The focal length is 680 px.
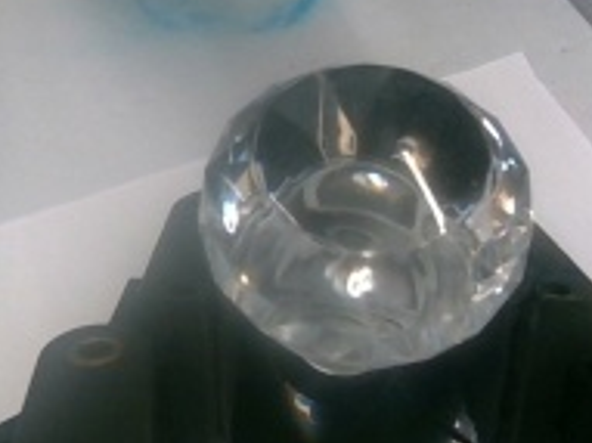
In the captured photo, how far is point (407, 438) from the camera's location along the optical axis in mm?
86

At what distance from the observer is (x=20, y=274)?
133 millimetres

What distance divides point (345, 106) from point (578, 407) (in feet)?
0.138

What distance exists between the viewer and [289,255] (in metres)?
0.074

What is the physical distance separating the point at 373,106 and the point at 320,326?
0.088ft

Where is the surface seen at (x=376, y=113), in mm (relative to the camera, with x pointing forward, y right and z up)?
(80, 9, 13)

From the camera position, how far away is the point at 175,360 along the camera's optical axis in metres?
0.075

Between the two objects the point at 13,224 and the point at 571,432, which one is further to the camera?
the point at 13,224

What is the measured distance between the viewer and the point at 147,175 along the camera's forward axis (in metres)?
0.145

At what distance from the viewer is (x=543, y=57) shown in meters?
0.161

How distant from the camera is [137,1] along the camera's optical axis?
17.2cm

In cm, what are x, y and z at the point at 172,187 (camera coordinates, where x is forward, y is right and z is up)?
(14.3, -2.6, 0.7)

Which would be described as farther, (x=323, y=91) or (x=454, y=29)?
(x=454, y=29)

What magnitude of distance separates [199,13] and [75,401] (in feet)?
0.417

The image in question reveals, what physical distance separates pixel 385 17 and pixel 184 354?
0.119m

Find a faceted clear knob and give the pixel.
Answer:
(367, 212)

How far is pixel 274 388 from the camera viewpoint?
0.081 m

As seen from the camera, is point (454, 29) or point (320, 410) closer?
point (320, 410)
